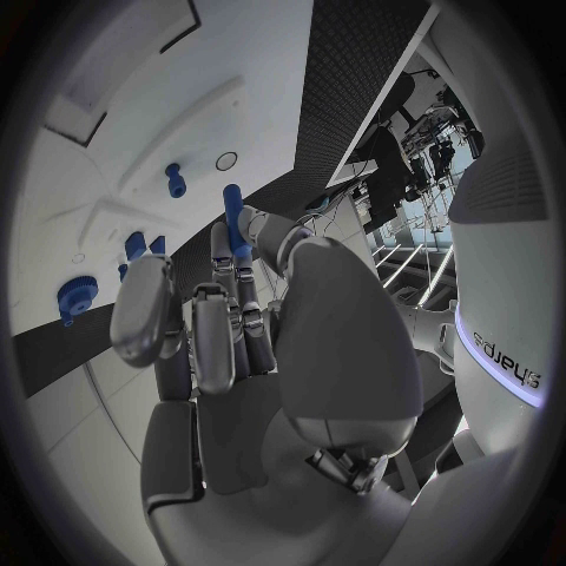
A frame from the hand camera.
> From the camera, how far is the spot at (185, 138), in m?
0.083 m
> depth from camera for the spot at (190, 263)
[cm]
34.4 cm
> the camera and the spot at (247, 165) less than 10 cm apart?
No
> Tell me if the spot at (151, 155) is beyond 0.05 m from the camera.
Yes
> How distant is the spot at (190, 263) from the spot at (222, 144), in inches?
11.4 in
